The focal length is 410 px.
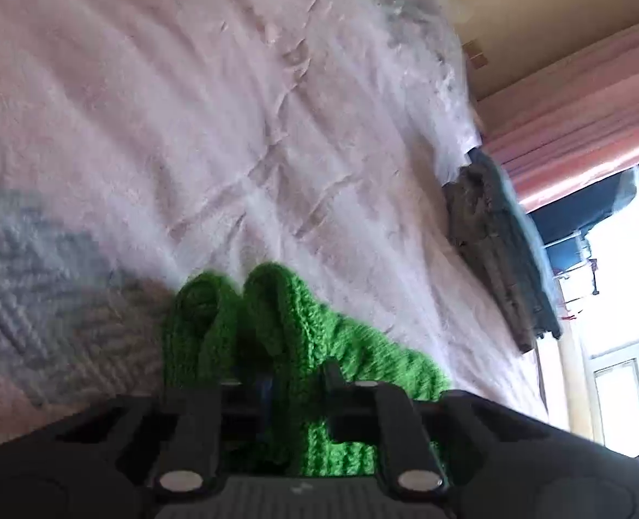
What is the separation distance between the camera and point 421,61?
89.7 centimetres

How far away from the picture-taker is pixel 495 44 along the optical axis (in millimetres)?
1669

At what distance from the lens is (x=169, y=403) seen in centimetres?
8.5

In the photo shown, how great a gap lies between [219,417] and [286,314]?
2.54 inches

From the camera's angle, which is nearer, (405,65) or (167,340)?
(167,340)

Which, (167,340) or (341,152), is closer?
(167,340)

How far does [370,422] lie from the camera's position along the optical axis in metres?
0.094

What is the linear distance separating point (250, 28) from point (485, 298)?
49.3cm

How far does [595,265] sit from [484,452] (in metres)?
2.028

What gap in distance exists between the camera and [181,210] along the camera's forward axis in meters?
0.189

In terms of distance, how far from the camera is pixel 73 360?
112 mm

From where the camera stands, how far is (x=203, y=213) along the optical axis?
202mm

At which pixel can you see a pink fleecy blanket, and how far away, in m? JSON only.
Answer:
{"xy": [144, 109], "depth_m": 0.186}

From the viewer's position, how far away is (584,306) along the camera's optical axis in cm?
178.9

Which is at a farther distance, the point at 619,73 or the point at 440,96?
the point at 619,73

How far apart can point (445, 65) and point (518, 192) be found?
703mm

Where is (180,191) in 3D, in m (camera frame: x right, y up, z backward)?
(-0.069, 0.034, -0.193)

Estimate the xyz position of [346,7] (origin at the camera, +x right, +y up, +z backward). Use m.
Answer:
(0.050, 0.435, -0.600)
